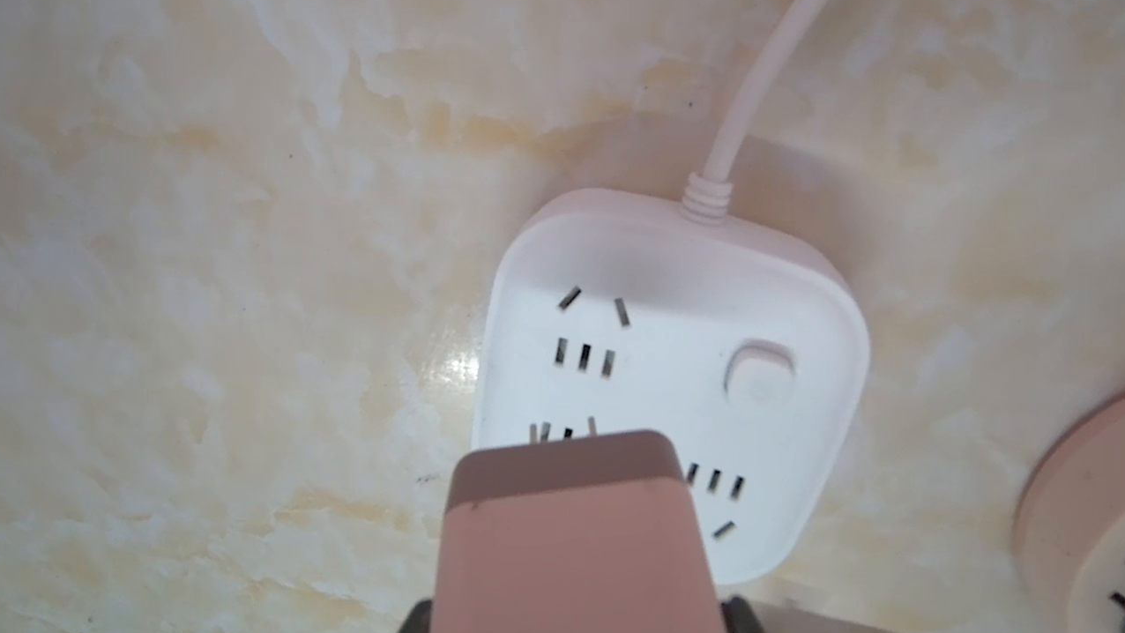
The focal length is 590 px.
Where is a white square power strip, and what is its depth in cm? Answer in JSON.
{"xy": [669, 324], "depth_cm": 14.8}
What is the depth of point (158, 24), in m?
0.172
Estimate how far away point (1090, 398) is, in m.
0.167
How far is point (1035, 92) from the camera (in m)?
0.143
